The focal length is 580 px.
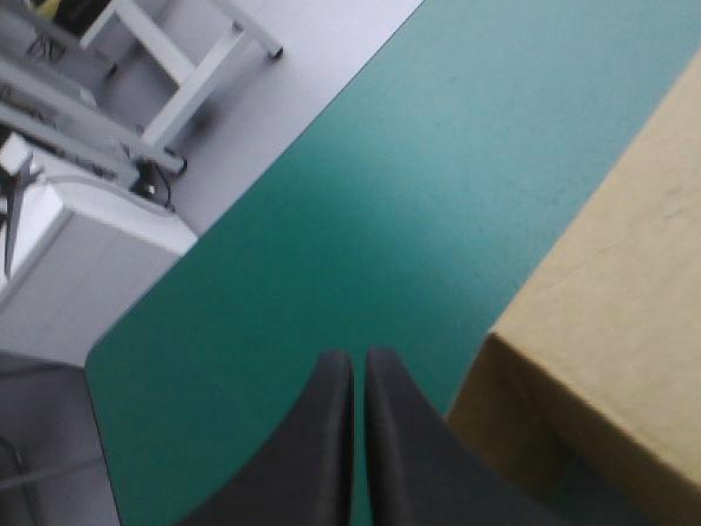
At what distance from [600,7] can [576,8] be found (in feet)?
0.07

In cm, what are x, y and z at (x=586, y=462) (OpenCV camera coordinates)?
(15.1, 12.7, 38.3)

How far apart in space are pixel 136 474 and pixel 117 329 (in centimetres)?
18.0

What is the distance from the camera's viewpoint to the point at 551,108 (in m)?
0.49

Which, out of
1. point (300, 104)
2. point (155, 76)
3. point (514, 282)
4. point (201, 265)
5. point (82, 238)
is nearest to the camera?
point (514, 282)

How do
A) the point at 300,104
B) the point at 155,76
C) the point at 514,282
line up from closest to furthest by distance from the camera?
the point at 514,282 → the point at 300,104 → the point at 155,76

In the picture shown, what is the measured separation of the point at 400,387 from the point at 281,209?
0.54 meters

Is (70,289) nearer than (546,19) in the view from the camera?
No

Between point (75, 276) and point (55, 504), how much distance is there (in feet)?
2.99

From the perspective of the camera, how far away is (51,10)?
2.99 m

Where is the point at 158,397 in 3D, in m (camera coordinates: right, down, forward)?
(-0.204, 0.143, 0.634)

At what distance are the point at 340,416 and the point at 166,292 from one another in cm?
63.5

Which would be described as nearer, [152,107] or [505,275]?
[505,275]

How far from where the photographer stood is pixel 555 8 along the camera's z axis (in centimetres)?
51.5

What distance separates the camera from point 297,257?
59.1 cm

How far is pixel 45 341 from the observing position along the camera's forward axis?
1.47 meters

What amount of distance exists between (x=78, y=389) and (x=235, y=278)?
5.454 feet

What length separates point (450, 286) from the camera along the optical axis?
485 millimetres

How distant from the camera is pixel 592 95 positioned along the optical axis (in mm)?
469

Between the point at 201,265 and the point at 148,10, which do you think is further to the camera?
the point at 148,10

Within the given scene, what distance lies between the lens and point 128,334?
2.294 feet

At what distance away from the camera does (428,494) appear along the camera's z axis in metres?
0.07

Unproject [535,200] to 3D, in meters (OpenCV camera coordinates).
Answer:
(0.148, -0.050, 0.467)
